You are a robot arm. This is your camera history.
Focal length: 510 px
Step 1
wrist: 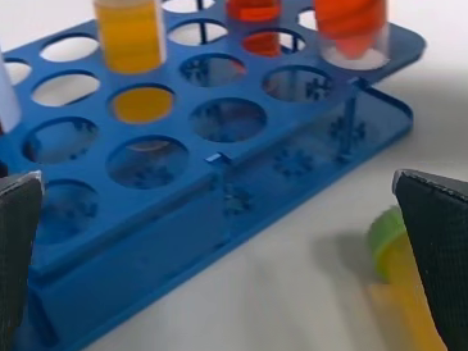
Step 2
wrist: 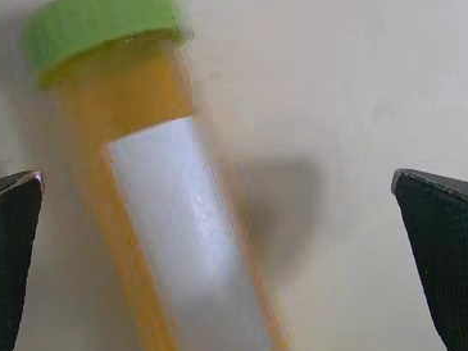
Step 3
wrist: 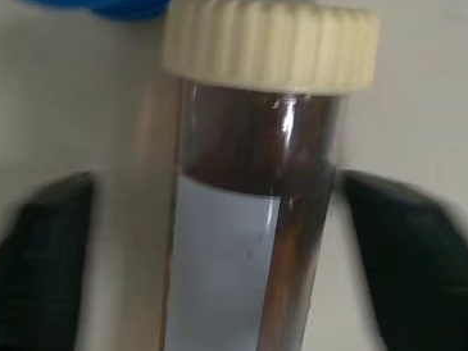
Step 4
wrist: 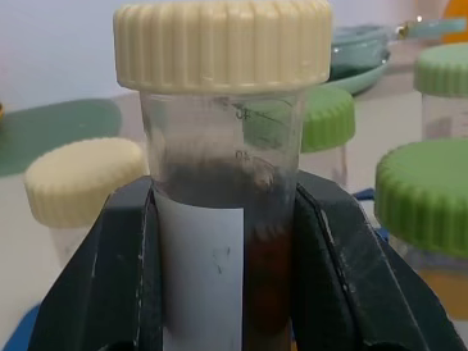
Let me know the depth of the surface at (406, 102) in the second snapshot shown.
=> 12.8 centimetres.
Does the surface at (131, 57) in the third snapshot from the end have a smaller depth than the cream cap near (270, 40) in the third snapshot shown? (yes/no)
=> No.
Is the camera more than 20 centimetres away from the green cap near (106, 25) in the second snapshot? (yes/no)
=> No.
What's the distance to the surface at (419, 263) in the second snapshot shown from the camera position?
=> 9.7 centimetres.
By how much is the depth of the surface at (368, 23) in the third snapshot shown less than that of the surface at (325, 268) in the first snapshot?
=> 10.4 centimetres.
